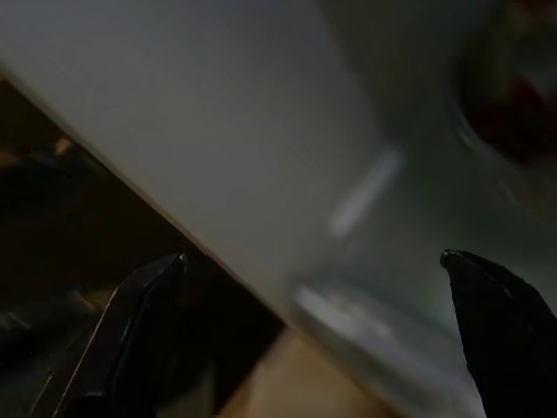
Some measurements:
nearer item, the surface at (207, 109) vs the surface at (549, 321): the surface at (549, 321)
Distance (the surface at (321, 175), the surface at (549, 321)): 23.3 centimetres
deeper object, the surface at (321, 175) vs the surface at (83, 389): the surface at (321, 175)
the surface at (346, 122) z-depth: 30.1 centimetres
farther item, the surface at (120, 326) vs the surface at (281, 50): the surface at (281, 50)
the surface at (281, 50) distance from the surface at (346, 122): 7.2 centimetres
